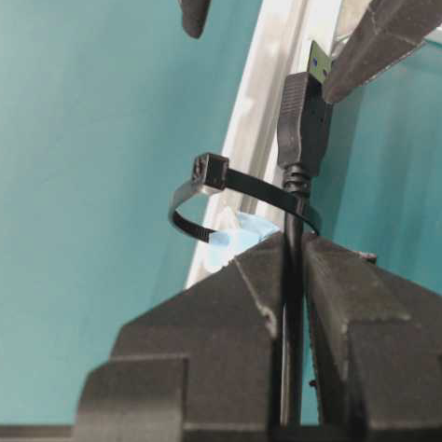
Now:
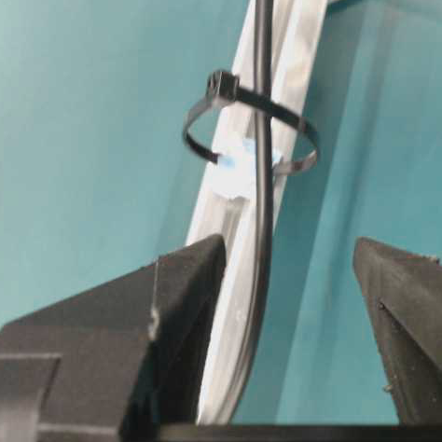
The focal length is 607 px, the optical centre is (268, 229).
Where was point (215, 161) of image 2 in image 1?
[207, 240]
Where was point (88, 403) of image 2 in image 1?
on the gripper
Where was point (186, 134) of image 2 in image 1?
[172, 215]
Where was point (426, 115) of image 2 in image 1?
[435, 177]
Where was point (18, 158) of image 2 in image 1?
out of view
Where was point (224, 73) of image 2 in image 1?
[211, 157]
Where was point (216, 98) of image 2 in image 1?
[203, 185]
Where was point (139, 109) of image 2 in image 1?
[125, 177]
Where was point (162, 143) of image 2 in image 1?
[150, 213]
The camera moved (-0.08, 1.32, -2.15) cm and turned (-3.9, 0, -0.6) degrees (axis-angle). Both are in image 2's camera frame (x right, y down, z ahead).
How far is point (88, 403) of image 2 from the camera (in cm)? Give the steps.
Same point in image 1: it moves with the camera, so can't triangulate
Estimated depth ≈ 6.6 cm
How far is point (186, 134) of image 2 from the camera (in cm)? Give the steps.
Same point in image 1: (172, 215)
Lens distortion: small
Without the rotation = (172, 215) rotated by (3.9, 0, 0.6) degrees = (172, 173)
Parallax in y = 173 - 134 = 39 px
Pixels from centre = 173 - 229 = -56 px
Depth = (focal length · move down - pixels from centre · move ahead) / parallax = (607 · 1.32 - (-56) · (-2.15)) / 39 = (801.24 - 120.4) / 39 = 680.84 / 39 = 17.5 cm
